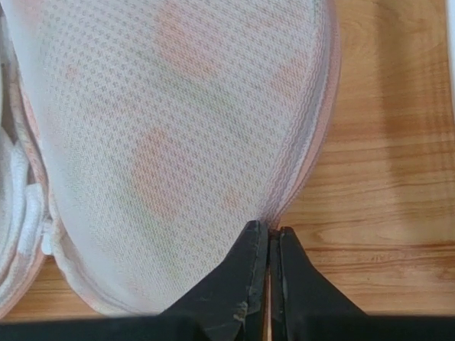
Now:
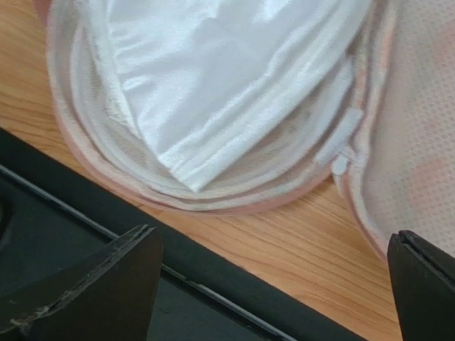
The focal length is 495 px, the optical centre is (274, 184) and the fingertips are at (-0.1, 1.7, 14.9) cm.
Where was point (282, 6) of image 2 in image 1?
out of view
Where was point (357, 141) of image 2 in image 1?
[50, 211]
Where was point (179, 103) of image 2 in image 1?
out of view
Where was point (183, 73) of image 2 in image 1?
out of view
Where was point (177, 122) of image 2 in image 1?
out of view
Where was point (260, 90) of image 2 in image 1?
out of view
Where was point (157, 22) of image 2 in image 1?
out of view
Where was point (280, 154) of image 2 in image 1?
out of view
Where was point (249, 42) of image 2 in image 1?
out of view
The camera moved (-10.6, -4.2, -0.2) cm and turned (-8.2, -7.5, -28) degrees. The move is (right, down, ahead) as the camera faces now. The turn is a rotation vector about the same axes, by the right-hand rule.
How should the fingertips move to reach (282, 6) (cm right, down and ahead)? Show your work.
In image 1: out of view, so can't triangulate
Depth by eye ≈ 23.0 cm
Right of the camera = (x - centre x) × depth / focal length = (282 - 274) × 23.0 / 495 = 0.4 cm
Down from the camera = (y - centre y) × depth / focal length = (6 - 184) × 23.0 / 495 = -8.3 cm
Offset = (right, down, depth) - fingertips = (0.4, -8.3, 23.0) - (-0.1, 1.7, 14.9) = (0.5, -10.0, 8.1) cm
Between the fingers? no
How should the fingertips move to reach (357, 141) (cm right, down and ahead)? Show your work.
In image 1: (50, 211)
Lens distortion: small
With the camera's turn undone = (50, 211) rotated by (8.2, 7.5, 28) degrees = (148, 53)
Disparity in x = 148 - 357 = -209 px
Pixels from centre = 148 - 274 = -126 px
Depth = (focal length × move right - pixels from centre × move ahead) / disparity = (495 × (-10.6) - (-126) × (-0.2)) / (-209) = (-5247 - 25.2) / (-209) = -5272.2 / (-209) = 25.2 cm
Right of the camera = (x - centre x) × depth / focal length = (357 - 274) × 25.2 / 495 = 4.2 cm
Down from the camera = (y - centre y) × depth / focal length = (141 - 184) × 25.2 / 495 = -2.2 cm
Offset = (right, down, depth) - fingertips = (4.2, -2.2, 25.2) - (-0.1, 1.7, 14.9) = (4.3, -3.9, 10.3) cm
Between the fingers? no
